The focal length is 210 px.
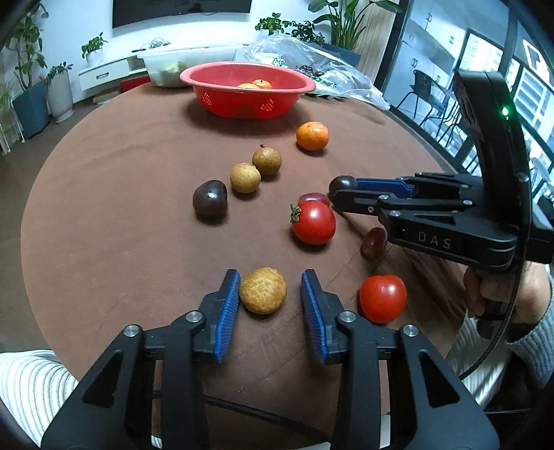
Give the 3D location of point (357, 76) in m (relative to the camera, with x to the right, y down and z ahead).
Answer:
(0.190, -0.318, 0.357)

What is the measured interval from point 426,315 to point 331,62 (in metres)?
0.52

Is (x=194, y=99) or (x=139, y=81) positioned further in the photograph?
(x=139, y=81)

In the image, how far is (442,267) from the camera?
158 mm

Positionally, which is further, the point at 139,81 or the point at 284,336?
the point at 139,81

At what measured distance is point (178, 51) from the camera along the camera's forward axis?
0.26 metres

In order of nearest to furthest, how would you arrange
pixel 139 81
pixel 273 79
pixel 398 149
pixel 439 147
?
pixel 398 149
pixel 273 79
pixel 139 81
pixel 439 147

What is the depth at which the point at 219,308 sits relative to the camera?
8.6 cm

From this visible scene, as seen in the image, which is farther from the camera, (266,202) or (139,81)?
(139,81)

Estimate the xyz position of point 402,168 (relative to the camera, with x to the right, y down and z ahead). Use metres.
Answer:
(0.188, -0.078, 0.257)

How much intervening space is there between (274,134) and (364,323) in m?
0.23

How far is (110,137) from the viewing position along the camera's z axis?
216 millimetres

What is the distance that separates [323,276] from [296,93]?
206 mm

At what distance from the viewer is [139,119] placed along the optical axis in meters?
0.25

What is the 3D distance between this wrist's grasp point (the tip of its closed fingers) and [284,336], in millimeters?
37

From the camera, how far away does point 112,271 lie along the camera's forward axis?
0.391ft

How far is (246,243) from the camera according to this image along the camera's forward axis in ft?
0.49

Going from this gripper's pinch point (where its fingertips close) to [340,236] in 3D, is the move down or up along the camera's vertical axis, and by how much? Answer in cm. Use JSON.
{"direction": "up", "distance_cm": 2.4}

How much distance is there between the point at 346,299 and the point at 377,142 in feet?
0.87

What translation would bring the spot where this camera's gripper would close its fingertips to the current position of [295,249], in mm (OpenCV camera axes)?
(19, -16, 22)

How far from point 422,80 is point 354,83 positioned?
258.3 centimetres

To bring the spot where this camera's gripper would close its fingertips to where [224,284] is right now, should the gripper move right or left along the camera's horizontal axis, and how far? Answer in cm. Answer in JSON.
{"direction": "left", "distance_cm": 2.4}

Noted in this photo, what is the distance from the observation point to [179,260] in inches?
5.29

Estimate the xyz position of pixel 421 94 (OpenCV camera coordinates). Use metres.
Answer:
(1.908, -1.621, 1.827)

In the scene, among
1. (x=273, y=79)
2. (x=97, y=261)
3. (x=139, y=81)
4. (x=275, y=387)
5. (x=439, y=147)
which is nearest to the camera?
(x=275, y=387)

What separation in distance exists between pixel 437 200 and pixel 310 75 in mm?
354

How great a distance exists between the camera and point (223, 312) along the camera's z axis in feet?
0.28
